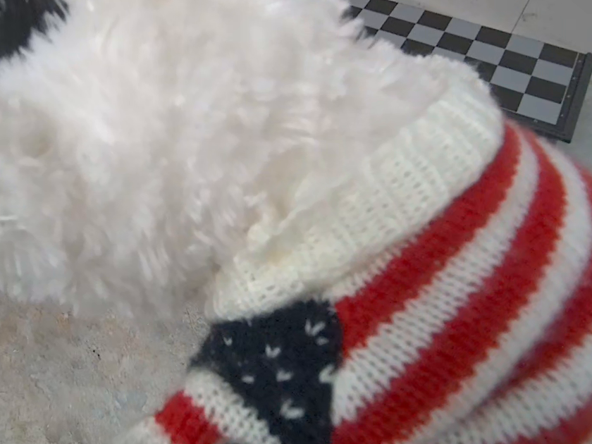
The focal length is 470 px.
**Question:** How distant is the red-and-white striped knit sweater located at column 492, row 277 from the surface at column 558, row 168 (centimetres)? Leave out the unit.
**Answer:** 3.0

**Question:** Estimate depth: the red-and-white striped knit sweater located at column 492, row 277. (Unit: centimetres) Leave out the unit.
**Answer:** 9.4

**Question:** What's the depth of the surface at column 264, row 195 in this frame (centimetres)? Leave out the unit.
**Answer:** 9.4

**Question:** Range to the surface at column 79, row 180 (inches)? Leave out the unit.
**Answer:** 3.2

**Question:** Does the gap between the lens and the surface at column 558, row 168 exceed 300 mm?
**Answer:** no

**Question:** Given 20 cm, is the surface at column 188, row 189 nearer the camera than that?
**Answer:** yes

